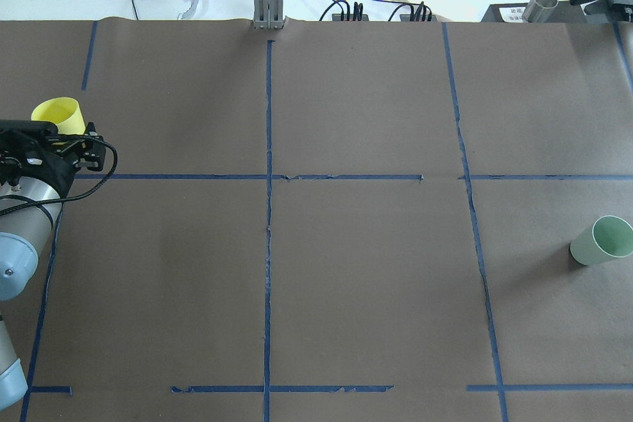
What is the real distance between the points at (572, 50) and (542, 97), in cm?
16.1
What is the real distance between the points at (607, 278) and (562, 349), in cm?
16.7
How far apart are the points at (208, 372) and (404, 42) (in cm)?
82.6
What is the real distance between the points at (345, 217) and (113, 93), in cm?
56.3
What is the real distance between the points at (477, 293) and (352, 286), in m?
0.229
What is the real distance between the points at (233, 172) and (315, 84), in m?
0.276
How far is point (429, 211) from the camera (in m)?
0.873
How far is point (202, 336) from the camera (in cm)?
78.7
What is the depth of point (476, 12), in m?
1.178
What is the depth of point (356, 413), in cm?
74.1
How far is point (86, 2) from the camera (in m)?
1.196
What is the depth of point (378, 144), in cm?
92.7
